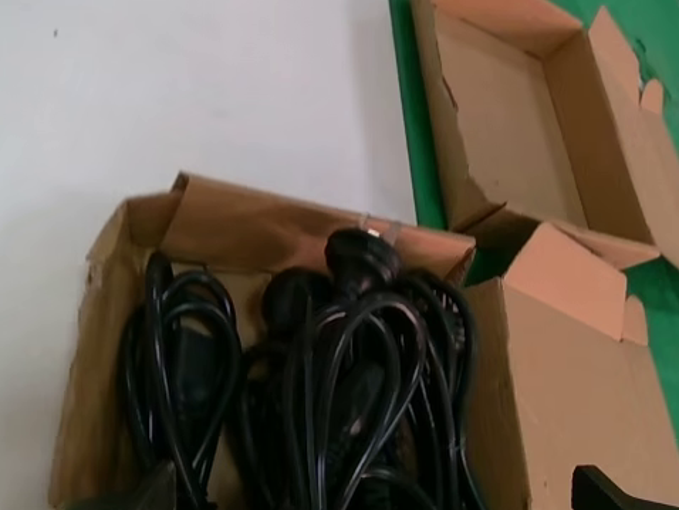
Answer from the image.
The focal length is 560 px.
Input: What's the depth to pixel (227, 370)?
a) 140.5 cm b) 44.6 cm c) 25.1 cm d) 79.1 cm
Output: c) 25.1 cm
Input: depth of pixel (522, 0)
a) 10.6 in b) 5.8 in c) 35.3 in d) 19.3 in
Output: d) 19.3 in
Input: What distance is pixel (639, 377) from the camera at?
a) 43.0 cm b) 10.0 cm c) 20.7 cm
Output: a) 43.0 cm
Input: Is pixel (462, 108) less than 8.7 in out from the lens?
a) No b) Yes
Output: a) No
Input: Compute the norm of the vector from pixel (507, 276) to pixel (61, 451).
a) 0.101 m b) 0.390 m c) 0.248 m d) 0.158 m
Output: c) 0.248 m
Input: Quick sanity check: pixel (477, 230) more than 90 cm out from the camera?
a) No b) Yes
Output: a) No
